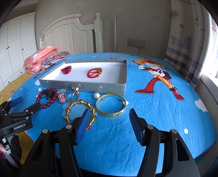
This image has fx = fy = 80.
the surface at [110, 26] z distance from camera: 689 millimetres
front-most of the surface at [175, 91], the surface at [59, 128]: The surface at [59, 128]
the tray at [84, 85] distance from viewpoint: 189 millimetres
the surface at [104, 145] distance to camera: 104 millimetres
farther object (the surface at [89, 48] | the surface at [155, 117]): The surface at [89, 48]
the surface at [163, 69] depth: 330 millimetres
